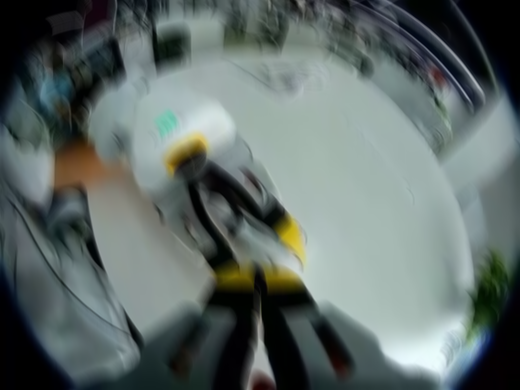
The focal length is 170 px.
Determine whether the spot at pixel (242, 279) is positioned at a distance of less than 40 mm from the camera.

Nope

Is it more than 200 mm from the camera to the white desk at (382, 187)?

Yep

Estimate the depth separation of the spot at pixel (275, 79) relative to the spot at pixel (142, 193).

161 mm

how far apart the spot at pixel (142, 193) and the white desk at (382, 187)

440 mm

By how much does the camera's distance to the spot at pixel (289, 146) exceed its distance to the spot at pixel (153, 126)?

220 mm

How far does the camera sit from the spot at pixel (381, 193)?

290 mm

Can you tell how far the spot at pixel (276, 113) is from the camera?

321 mm

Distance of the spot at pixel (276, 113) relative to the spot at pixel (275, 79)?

133 mm

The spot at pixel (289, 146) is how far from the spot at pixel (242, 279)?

243 mm

